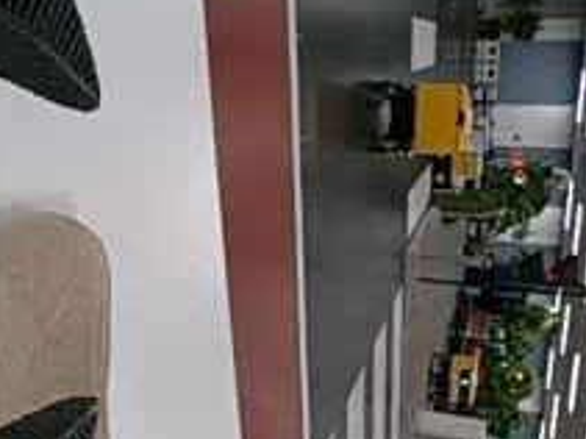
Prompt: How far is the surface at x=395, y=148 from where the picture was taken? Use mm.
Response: 4905 mm.

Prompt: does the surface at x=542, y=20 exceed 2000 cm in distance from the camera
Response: No.

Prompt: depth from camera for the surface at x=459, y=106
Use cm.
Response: 456.5 cm.

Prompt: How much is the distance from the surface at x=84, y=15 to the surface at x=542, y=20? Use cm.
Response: 1477.0 cm.

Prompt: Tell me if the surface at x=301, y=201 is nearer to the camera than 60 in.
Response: No.

